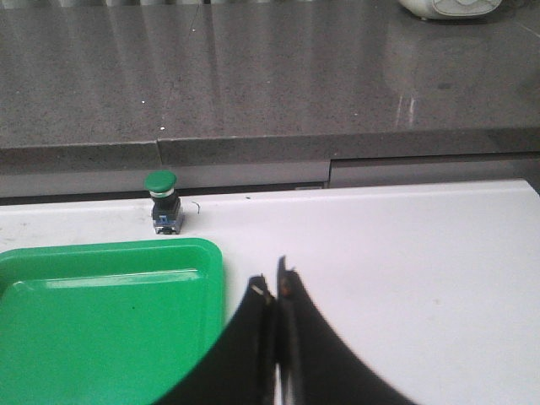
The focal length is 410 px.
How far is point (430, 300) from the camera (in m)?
0.442
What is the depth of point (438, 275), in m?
0.468
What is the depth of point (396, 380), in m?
0.375
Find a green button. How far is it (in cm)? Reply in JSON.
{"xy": [162, 180], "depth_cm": 49.3}
